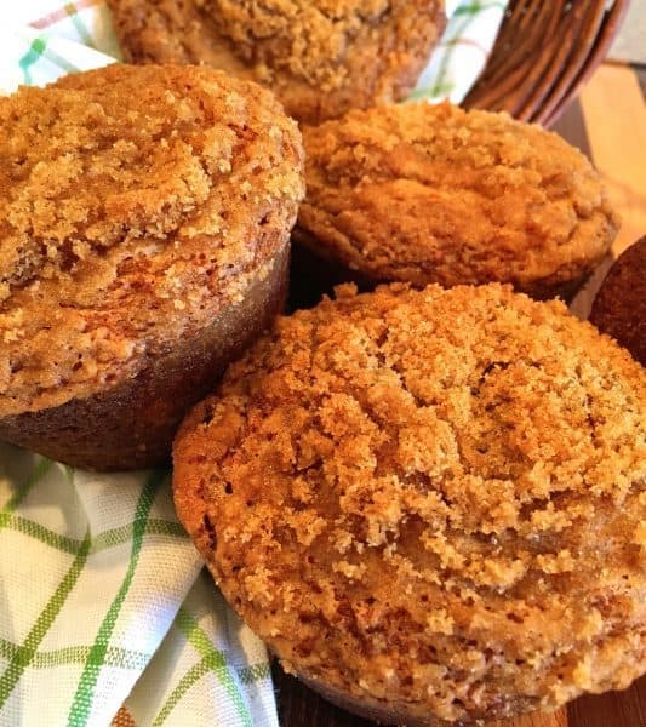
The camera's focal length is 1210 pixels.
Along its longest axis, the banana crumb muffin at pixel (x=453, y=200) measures 3.0 in.
